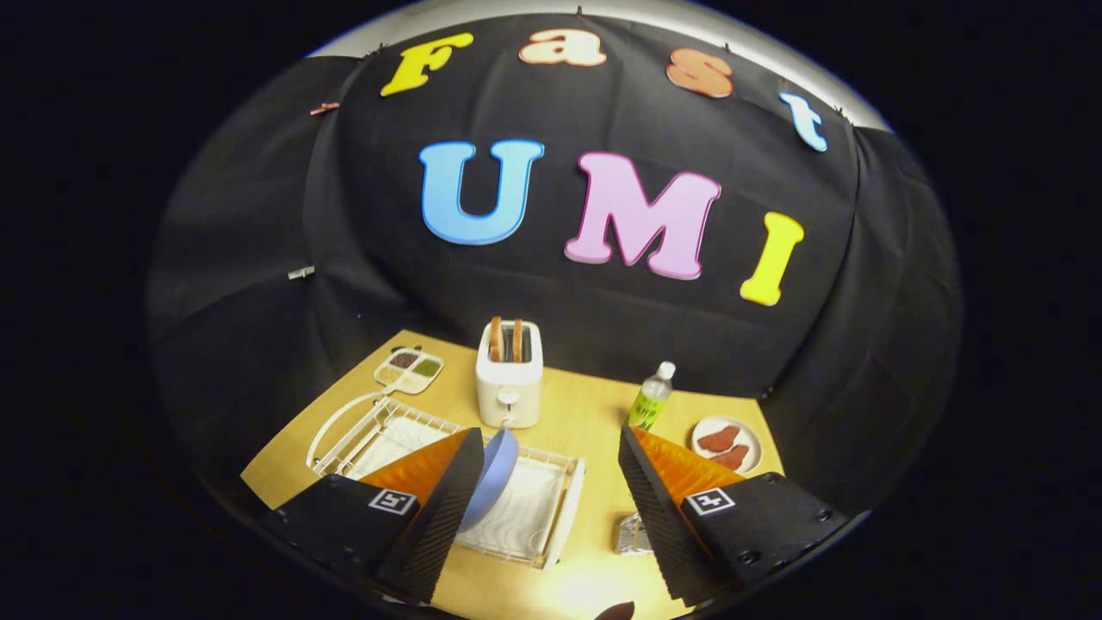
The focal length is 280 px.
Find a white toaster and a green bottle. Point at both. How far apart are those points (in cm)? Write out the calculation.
White toaster: at (510, 380), depth: about 46.9 cm
Green bottle: at (648, 406), depth: about 49.9 cm
Offset in the image plane: about 26.3 cm
Depth offset = 49.9 - 46.9 = 3.0 cm
Distance = sqrt(offset in the image plane^2 + depth offset^2) = sqrt(26.3^2 + 3.0^2) = 26.5 cm
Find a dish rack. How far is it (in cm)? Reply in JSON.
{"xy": [522, 530], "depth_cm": 31.3}
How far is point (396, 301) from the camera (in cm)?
81.1
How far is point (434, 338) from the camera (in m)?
0.85
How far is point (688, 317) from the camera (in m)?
0.71
